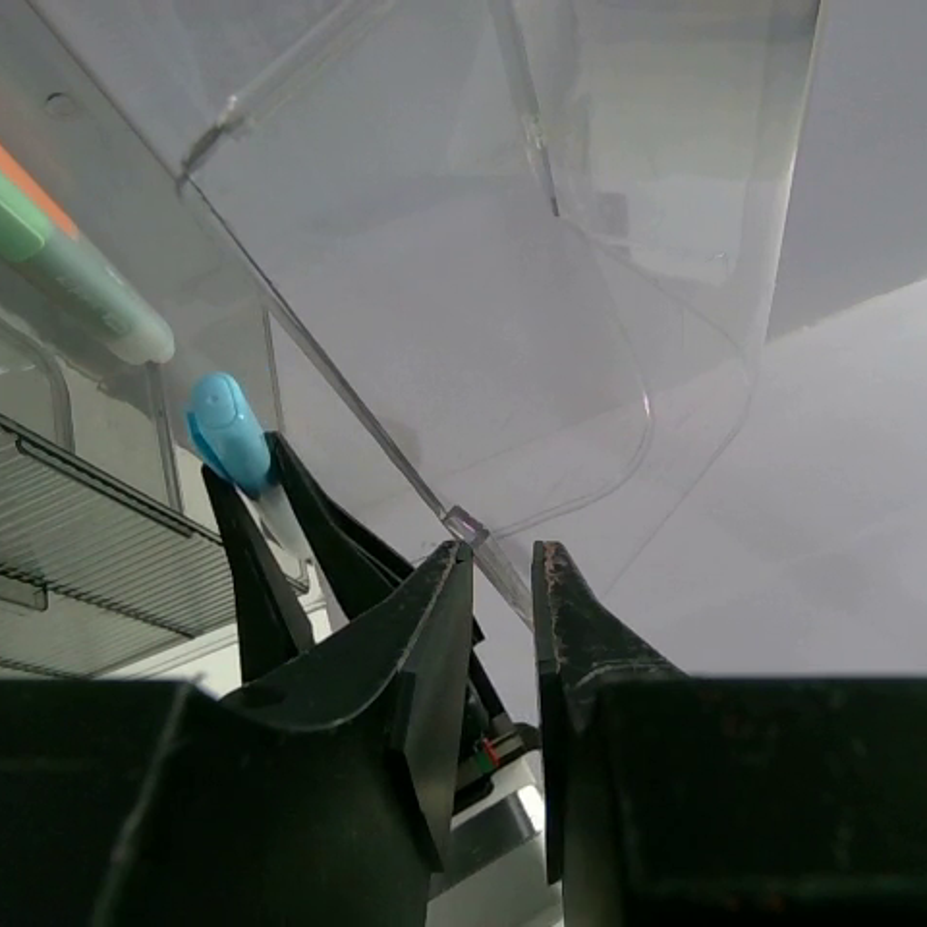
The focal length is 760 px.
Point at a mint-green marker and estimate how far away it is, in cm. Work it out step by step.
Position in the image: (64, 265)
Edge pixels: (22, 274), (59, 230)
Size in the image = √((59 − 22)² + (274 − 230)²) = 57 px
Real size ≈ 2.2 cm
Depth = focal length × real size / size in the image = 760 × 2.2 / 57 = 29.3 cm
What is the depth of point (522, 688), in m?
0.77
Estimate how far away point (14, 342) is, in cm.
29.6
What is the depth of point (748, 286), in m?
0.71
